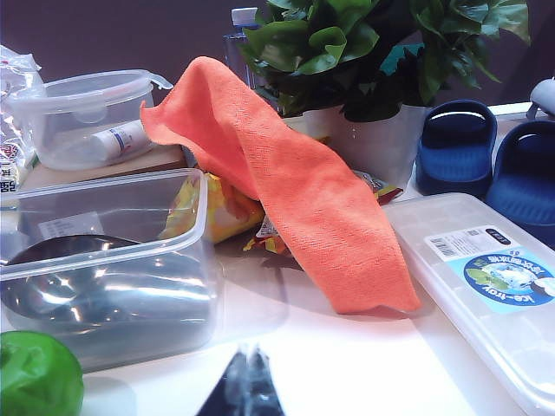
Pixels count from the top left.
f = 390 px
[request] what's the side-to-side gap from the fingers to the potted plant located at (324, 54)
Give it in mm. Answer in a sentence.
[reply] Seen from the wrist camera, the potted plant located at (324, 54) is offset from the fingertips by 39 millimetres right.
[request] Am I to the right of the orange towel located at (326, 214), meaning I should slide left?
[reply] No
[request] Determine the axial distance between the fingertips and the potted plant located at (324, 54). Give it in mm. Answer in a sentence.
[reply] Projected onto the approach axis, the distance from the fingertips to the potted plant located at (324, 54) comes to 295 millimetres.
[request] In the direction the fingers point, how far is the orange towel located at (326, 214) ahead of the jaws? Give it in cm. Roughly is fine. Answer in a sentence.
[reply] Measured along the approach axis, the fingertips are short of the orange towel located at (326, 214) by 22 centimetres.
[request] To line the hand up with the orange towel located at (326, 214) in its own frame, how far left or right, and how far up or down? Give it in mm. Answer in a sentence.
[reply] Aligning the claw with the orange towel located at (326, 214) in the tool frame takes 41 millimetres right and 96 millimetres down.
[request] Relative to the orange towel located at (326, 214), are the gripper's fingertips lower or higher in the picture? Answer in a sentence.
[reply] The gripper's fingertips are lower in the picture.
